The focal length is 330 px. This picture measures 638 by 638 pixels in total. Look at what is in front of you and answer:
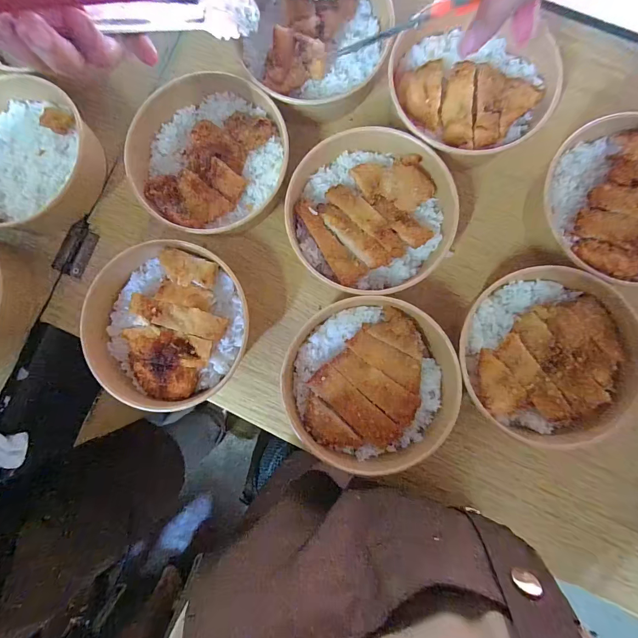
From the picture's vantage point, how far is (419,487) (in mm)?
315

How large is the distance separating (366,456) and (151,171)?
0.329 m

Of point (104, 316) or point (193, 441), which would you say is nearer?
point (104, 316)

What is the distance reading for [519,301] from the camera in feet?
0.992

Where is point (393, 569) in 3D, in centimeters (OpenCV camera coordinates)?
(4.2, 14.4, 19.7)

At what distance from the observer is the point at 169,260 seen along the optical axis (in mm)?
287

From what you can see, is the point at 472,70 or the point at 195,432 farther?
the point at 195,432

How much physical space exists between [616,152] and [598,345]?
0.564 ft

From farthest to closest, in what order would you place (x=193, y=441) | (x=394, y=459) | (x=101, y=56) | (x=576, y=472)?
1. (x=193, y=441)
2. (x=576, y=472)
3. (x=394, y=459)
4. (x=101, y=56)

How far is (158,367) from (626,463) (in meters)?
0.429

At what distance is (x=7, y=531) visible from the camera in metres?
0.375

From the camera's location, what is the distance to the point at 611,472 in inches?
12.38

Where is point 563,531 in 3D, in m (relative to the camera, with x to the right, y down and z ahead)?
(0.217, 0.189, 0.310)

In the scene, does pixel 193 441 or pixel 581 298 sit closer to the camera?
pixel 581 298

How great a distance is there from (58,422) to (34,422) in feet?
0.144

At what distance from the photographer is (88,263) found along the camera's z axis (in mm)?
330

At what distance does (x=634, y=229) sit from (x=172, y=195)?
405 millimetres

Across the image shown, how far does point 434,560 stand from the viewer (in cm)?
19.6

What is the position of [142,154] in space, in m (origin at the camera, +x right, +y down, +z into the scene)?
(-0.166, -0.154, 0.297)

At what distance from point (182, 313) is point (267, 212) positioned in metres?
0.128

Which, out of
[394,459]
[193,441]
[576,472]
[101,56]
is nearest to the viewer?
[101,56]

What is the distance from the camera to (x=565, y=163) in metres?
0.303

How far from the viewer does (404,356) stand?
28.8cm
